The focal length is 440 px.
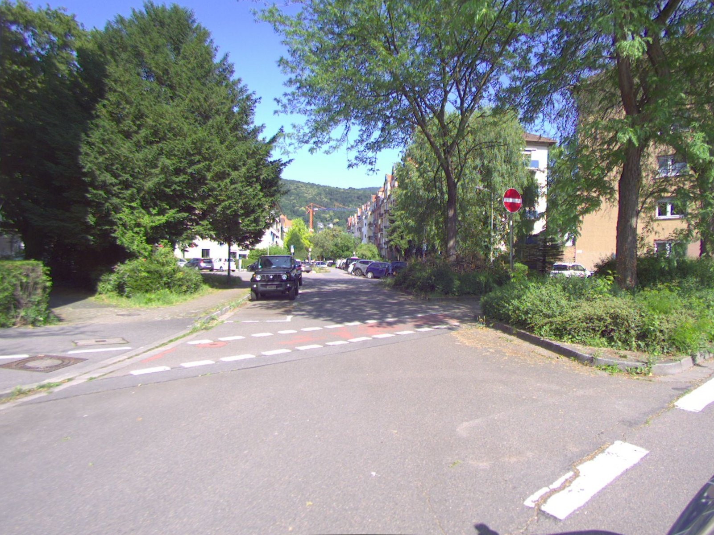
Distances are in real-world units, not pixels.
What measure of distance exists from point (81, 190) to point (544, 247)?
41.0 m

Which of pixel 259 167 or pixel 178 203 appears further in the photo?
pixel 259 167

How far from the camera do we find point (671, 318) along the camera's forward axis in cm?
689

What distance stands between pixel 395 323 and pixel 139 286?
895 centimetres

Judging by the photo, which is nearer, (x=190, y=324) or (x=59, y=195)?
(x=190, y=324)

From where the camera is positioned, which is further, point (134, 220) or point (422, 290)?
point (422, 290)

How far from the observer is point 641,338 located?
6.94 metres

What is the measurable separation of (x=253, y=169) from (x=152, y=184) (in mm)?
4101

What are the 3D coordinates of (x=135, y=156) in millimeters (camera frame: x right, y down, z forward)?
(-7564, -3674, 15272)

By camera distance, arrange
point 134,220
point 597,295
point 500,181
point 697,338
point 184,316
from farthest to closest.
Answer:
point 500,181 > point 134,220 > point 184,316 > point 597,295 > point 697,338

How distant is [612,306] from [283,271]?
37.7 feet

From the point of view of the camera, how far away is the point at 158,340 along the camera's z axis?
8.23m

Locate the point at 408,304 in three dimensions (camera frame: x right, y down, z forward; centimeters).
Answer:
(166, 114, 1424)

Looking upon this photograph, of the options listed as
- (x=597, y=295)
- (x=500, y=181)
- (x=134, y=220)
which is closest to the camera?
(x=597, y=295)

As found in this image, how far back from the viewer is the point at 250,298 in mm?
17330

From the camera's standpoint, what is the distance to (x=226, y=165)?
17015 mm

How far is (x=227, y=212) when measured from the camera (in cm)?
1727

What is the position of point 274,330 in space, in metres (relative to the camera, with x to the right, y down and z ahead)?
(-1.72, 1.27, 9.26)

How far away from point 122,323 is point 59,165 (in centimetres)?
888

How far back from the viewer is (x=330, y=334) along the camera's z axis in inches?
348

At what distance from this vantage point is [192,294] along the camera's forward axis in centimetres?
1611

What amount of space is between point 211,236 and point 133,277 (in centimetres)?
565

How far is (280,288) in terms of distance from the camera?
53.3 feet
